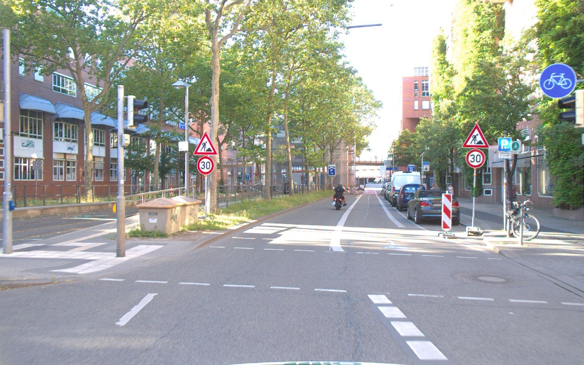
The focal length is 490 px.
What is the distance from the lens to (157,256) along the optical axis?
32.6 feet

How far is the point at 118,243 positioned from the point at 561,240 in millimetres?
11712

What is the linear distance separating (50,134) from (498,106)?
4210 centimetres

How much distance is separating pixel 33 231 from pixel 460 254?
13.0m

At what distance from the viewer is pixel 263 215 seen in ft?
70.1

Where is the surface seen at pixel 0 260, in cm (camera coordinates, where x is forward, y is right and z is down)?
(936, -566, 147)

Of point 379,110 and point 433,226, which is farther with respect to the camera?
point 379,110

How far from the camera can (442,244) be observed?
1324 cm

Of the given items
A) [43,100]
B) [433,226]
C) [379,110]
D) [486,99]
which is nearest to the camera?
[433,226]

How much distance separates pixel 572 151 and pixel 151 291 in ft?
66.2

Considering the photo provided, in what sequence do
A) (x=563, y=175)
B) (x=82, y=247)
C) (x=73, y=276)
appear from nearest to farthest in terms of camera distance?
(x=73, y=276) < (x=82, y=247) < (x=563, y=175)

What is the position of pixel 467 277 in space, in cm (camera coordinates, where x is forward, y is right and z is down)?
(845, 294, 161)

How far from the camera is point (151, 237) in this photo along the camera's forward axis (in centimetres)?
1285

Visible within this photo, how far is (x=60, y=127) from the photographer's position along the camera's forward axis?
50.4 metres

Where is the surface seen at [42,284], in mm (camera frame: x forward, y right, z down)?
(7074, -3666, 1444)

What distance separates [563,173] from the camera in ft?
72.5

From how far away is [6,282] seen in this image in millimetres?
6891

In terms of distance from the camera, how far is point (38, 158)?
47.5 metres

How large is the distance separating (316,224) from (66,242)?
9335mm

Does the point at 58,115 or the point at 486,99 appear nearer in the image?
the point at 486,99

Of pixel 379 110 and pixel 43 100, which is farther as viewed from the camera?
pixel 379 110

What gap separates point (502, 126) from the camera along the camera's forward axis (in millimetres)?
25647

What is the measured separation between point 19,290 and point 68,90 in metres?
50.9
